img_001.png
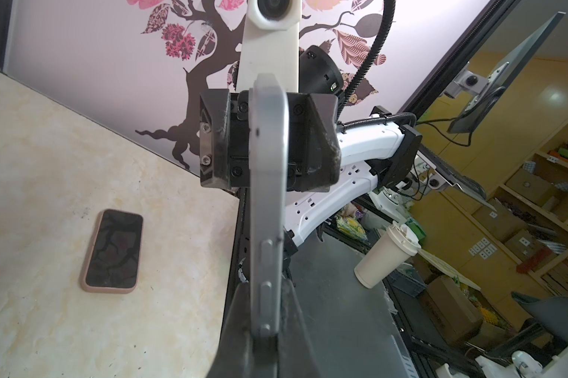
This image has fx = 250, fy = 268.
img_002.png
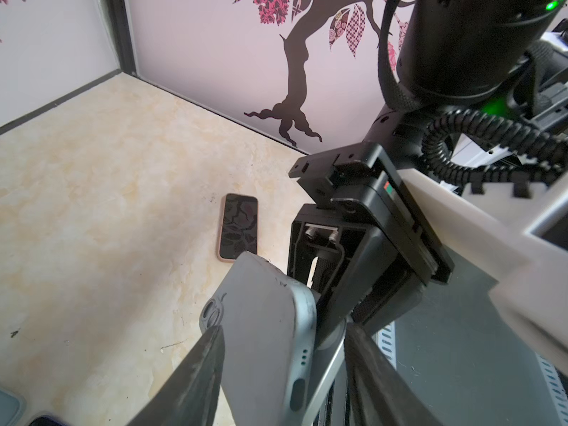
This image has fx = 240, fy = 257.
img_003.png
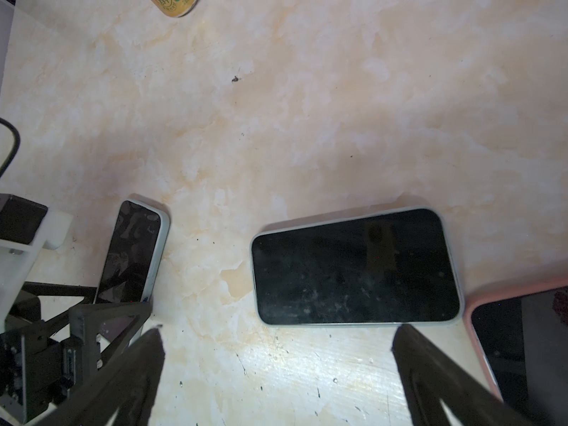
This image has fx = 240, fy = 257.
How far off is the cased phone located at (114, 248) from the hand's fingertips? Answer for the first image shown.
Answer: Around 16.3 inches.
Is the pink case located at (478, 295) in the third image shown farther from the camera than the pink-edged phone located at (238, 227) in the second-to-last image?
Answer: No.
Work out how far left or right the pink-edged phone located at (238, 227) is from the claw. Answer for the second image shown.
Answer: 3.3 inches to the left.
